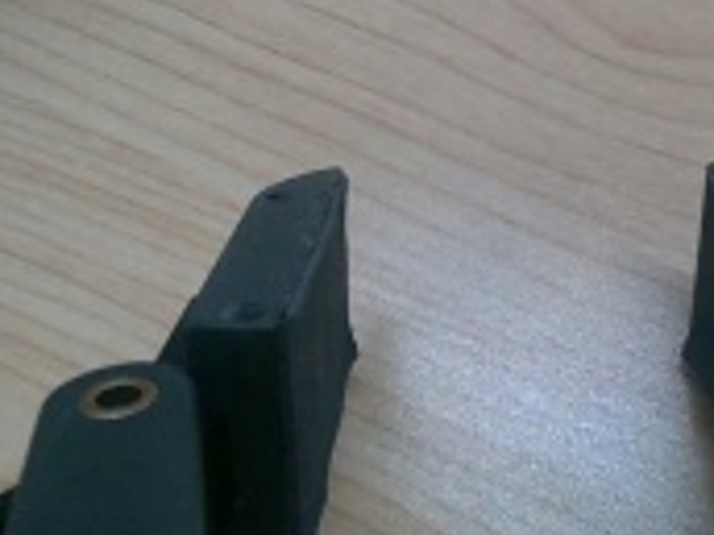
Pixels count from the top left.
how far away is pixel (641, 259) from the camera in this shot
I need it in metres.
0.117m
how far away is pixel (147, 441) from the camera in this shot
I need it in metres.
0.066m
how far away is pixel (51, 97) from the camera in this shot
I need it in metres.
0.146m
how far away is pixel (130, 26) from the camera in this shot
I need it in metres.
0.151m
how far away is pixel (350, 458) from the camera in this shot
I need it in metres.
0.111m
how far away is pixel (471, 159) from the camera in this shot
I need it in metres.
0.128m
